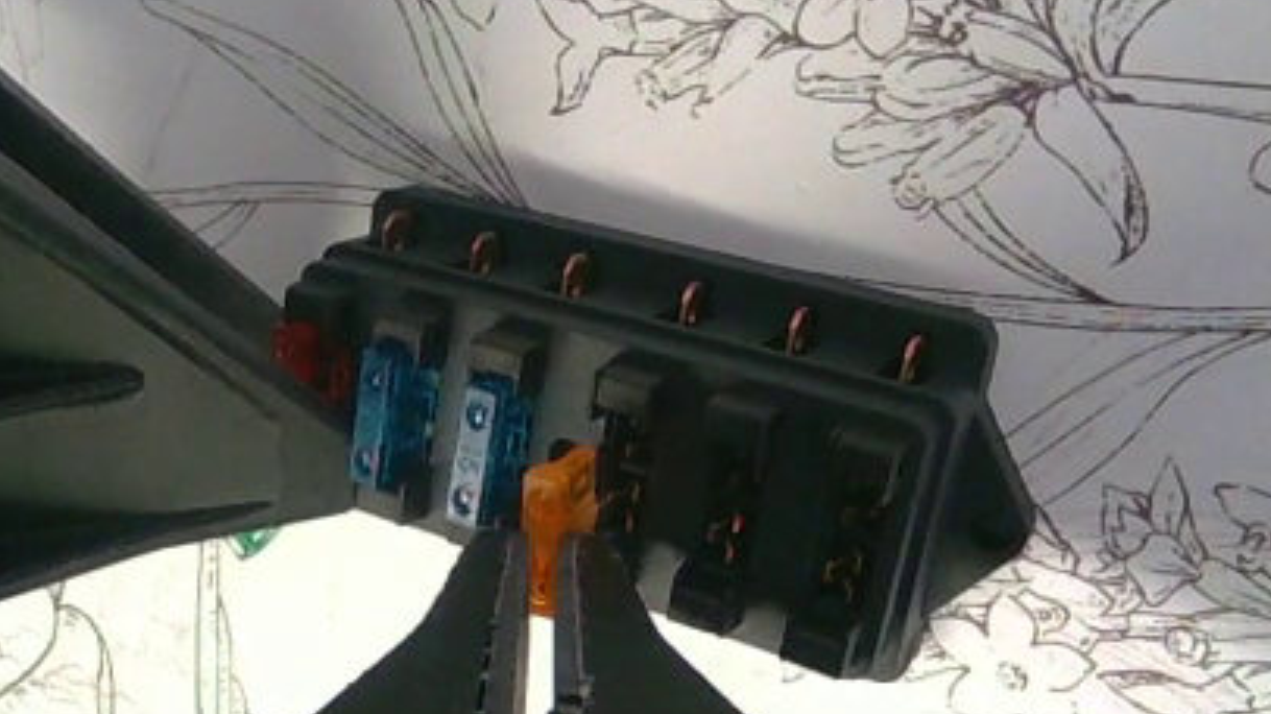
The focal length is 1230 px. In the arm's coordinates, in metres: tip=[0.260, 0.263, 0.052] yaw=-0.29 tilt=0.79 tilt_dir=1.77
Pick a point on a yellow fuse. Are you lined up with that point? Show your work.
Yellow fuse: pixel (561, 502)
Spot straight below the gripper: (649, 477)
Error right in the picture ~ 0.007 m, after correcting for the viewing angle (in raw pixels, the point is left of the landing spot)
Error up in the picture ~ 0.008 m, after correcting for the viewing angle (in raw pixels, the point is below the landing spot)
Picture right, in the arm's axes = (cos(yaw), sin(yaw)) = (cos(-0.29), sin(-0.29)) = (0.958, -0.286)
Picture up, in the arm's axes = (-sin(yaw), cos(yaw)) = (0.286, 0.958)
Move = error right * picture right + error up * picture up = 0.007 * (0.958, -0.286) + 0.008 * (0.286, 0.958) = (0.009, 0.006) m
Goal = tip + move = (0.260, 0.263) + (0.009, 0.006) = (0.269, 0.269) m
Length of the move = sqrt(0.009**2 + 0.006**2) = 0.011 m
Lined up (within 0.02 m)? 0.011 < 0.02, so yes
